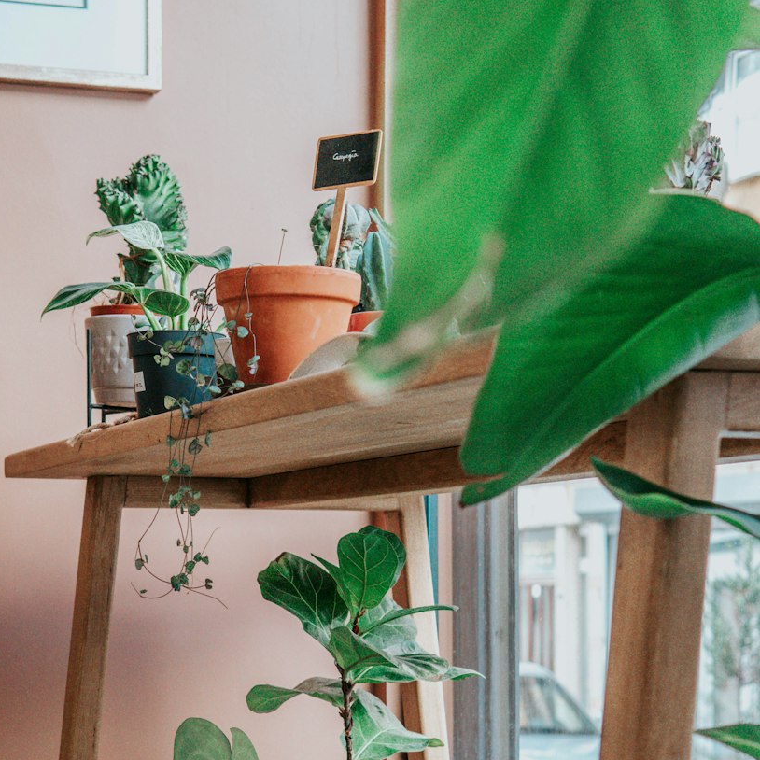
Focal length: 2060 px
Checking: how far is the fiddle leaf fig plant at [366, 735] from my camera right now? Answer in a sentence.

It's roughly 2.04 m from the lens.

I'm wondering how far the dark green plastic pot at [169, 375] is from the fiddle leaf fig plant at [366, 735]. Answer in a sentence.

I get 0.41 m.

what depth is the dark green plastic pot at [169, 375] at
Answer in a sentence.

Its depth is about 1.96 m.

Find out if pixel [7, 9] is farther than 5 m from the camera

no

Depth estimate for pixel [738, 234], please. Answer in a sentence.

It's 1.13 m away.

